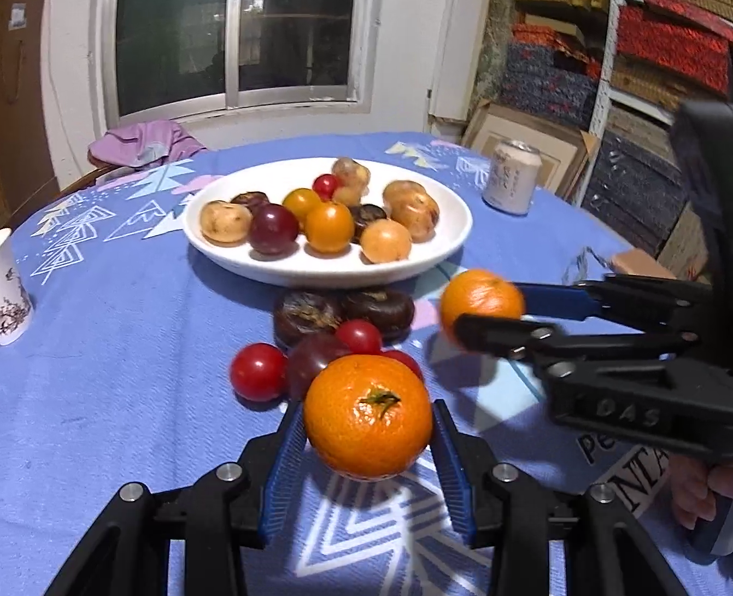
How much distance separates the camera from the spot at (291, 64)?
Somewhere near 117.5 cm.

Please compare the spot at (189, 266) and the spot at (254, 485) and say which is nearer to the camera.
Going with the spot at (254, 485).

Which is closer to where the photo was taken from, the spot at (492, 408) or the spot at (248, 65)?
The spot at (492, 408) is in front.

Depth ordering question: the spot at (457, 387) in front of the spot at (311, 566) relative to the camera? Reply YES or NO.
NO

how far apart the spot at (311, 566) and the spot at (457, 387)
Looks like 12.3 cm.

